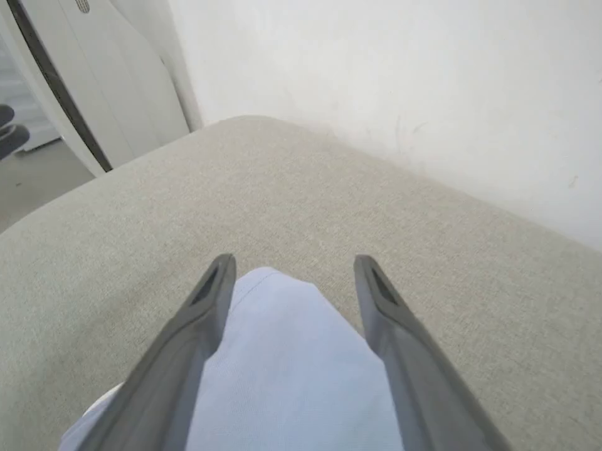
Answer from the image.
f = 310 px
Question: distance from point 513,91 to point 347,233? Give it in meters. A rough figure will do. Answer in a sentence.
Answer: The distance is about 0.32 m.

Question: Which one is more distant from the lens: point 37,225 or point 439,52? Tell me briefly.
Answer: Farther: point 439,52

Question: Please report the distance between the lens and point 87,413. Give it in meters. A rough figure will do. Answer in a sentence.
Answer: Point 87,413 sits about 0.21 m away.

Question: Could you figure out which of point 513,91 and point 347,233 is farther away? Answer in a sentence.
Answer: Point 513,91 is the farther one.

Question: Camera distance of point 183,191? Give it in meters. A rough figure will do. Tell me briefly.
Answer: About 0.38 m from the camera.

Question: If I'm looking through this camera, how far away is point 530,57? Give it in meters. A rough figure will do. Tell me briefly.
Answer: Roughly 0.38 m.

